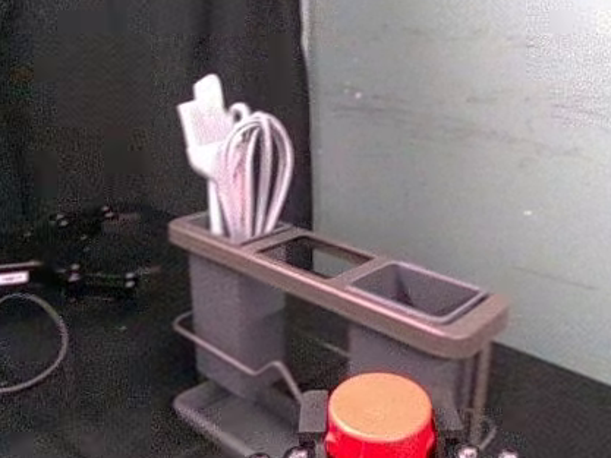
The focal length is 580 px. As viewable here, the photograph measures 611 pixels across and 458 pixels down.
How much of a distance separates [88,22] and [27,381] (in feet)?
1.82

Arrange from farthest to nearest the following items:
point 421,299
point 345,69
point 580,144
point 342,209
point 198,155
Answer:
1. point 342,209
2. point 345,69
3. point 580,144
4. point 198,155
5. point 421,299

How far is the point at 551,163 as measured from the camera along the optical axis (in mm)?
771

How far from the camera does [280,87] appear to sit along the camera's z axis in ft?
3.28

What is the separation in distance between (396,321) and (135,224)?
0.33 metres

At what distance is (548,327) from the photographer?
2.764 feet

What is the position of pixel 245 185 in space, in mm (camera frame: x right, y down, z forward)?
(-41, -31, 402)

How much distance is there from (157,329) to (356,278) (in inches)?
12.71

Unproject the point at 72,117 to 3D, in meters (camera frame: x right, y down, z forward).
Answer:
(-0.351, -0.169, 0.882)

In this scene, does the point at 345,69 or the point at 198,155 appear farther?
the point at 345,69

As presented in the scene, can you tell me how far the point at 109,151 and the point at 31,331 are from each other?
16.48 inches

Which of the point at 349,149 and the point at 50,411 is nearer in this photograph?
the point at 50,411

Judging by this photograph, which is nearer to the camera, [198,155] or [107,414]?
[198,155]

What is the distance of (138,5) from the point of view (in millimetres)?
869

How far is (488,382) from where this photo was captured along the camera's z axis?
0.51 meters

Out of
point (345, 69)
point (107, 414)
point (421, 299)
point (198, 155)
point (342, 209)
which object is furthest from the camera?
point (342, 209)

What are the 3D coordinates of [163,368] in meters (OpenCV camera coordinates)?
(-0.126, 0.124, 0.529)

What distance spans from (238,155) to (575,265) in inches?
23.13

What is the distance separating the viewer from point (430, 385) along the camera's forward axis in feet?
0.97

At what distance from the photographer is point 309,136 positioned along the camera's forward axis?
1047 mm

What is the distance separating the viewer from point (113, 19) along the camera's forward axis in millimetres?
859

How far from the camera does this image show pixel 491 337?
0.29m

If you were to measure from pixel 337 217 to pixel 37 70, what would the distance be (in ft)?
1.79
